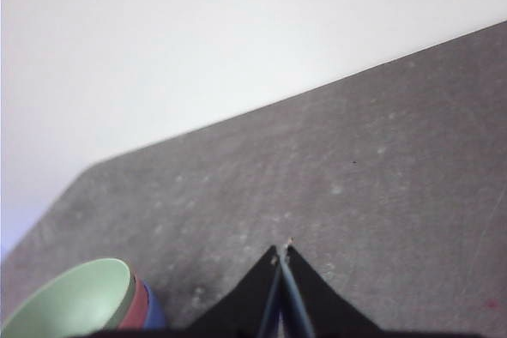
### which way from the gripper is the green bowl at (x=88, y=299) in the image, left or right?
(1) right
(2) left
(2)

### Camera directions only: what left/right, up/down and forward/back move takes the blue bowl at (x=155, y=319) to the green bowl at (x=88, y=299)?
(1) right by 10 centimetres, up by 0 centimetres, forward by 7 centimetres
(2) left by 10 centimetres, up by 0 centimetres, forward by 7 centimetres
(2)

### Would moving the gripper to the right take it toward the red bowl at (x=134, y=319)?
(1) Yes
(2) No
(2)

